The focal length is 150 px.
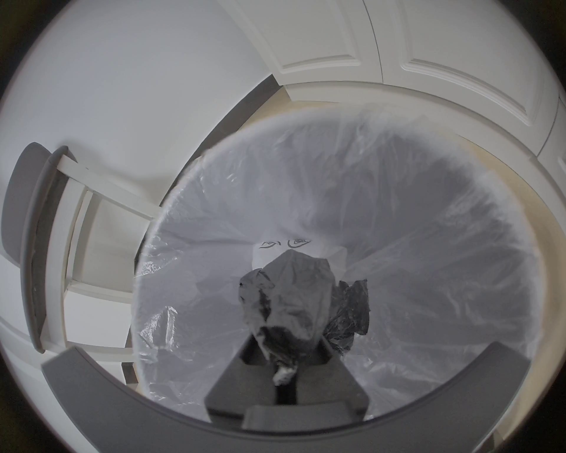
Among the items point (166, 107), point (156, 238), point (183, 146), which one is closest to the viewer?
point (156, 238)

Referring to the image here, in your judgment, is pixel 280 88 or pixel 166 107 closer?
pixel 166 107

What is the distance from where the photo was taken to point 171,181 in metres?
0.579

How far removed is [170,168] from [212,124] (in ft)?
0.875

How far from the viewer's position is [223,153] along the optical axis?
3.75 inches

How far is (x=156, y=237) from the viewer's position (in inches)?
4.09

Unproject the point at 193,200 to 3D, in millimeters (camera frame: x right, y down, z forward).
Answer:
(-72, -21, 112)

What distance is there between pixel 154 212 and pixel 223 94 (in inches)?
24.04

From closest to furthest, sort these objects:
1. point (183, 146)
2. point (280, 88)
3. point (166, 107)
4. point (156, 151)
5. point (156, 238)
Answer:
1. point (156, 238)
2. point (166, 107)
3. point (156, 151)
4. point (183, 146)
5. point (280, 88)

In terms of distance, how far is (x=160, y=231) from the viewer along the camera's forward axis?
106 mm

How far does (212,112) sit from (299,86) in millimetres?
382

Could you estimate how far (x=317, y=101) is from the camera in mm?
456

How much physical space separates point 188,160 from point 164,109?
243mm

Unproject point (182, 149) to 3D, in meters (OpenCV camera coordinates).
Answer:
(-0.435, -0.335, 0.539)

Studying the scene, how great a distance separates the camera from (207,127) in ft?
1.832

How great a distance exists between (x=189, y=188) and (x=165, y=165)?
0.648m

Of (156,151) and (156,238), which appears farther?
(156,151)

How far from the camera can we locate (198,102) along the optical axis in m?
0.470

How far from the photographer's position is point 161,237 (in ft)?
0.353

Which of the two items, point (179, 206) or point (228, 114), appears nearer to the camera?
point (179, 206)

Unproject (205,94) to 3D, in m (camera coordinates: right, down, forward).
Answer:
(-0.323, -0.554, 0.467)

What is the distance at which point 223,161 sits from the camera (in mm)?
98

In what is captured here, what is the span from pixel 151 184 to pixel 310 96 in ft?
2.425
